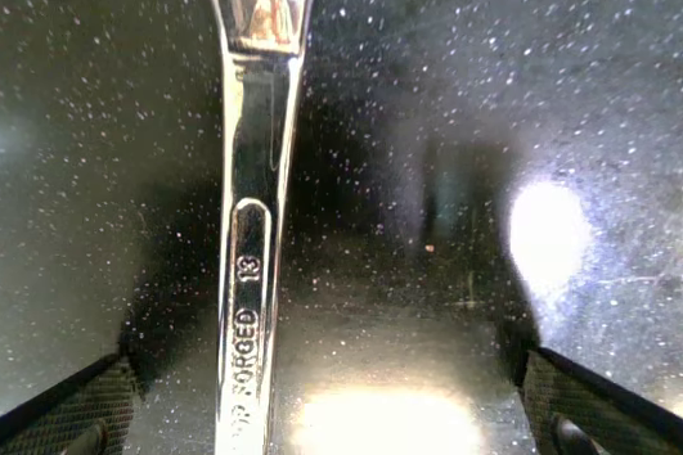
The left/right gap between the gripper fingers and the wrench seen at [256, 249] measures 13 mm left.
